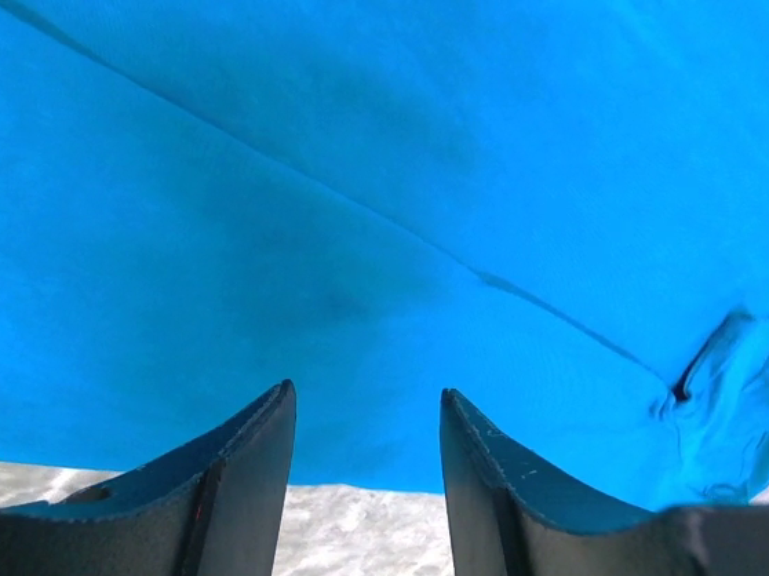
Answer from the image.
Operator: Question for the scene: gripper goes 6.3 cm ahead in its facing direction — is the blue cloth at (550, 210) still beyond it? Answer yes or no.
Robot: yes
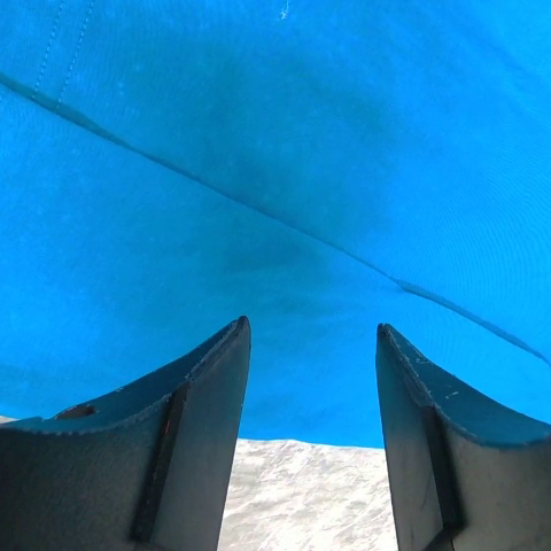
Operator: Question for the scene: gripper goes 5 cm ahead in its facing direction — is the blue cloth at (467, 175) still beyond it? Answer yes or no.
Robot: yes
